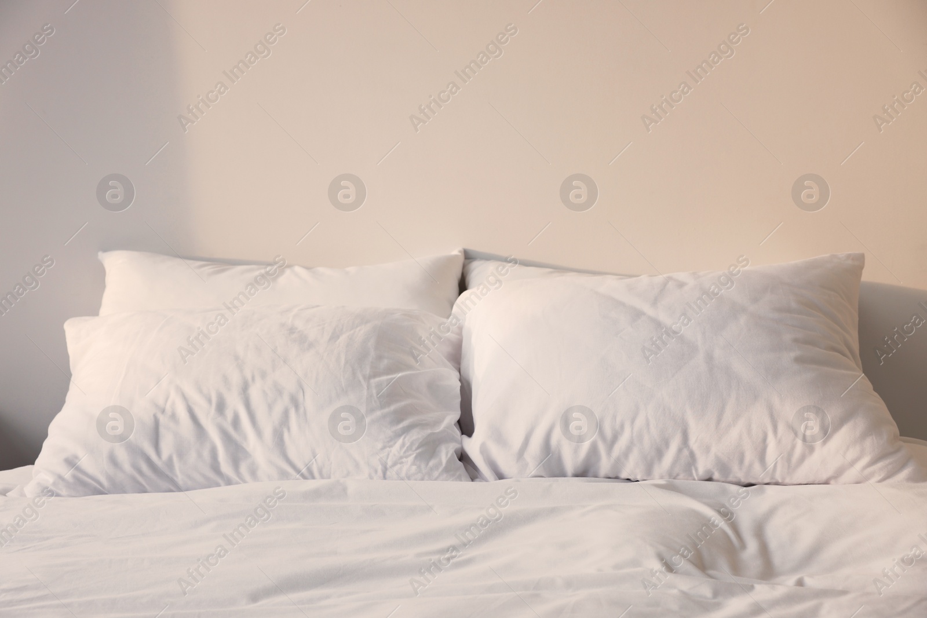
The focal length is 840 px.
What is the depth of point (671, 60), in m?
1.625
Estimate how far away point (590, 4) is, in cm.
163.7
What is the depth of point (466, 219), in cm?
170.1
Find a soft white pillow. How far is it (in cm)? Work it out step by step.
Position in the image: (251, 402)
Endpoints: (55, 417), (459, 391)
Size in pixels = sqrt((459 - 55)**2 + (417 - 391)**2) = 405 px
Actual size ~ 64.0 cm
Depth = focal length * actual size / size in pixels = 840 * 64.0 / 405 = 132.7 cm
